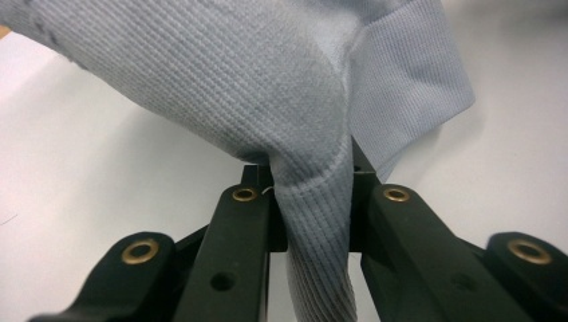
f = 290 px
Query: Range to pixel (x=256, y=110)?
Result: 0.068 m
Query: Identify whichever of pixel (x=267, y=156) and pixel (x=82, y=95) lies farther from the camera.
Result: Pixel (x=82, y=95)
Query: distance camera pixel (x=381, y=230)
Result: 0.070 m
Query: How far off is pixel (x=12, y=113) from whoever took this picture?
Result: 0.232 m
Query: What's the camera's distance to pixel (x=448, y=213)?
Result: 0.141 m
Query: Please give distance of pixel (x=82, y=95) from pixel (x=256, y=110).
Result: 0.228 m
